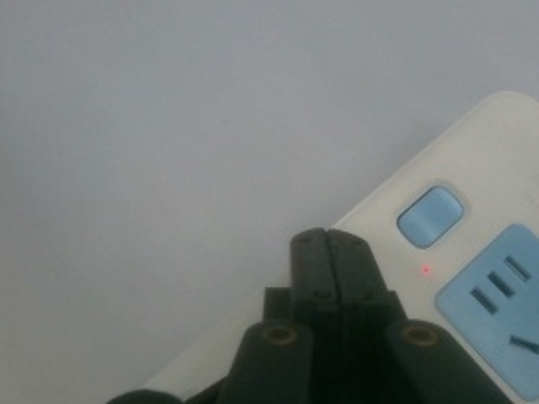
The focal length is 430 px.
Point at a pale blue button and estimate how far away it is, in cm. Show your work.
Position in the image: (431, 214)
Endpoints: (416, 201), (444, 232)
Size in pixels = √((444 − 416)² + (232 − 201)²) = 42 px
Real size ≈ 1.1 cm
Depth = focal length × real size ÷ size in pixels = 430 × 1.1 ÷ 42 = 11.3 cm
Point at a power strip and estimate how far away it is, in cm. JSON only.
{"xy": [530, 252], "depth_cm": 11.4}
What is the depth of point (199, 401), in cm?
6.6
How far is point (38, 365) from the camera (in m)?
0.133
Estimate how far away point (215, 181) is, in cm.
14.8
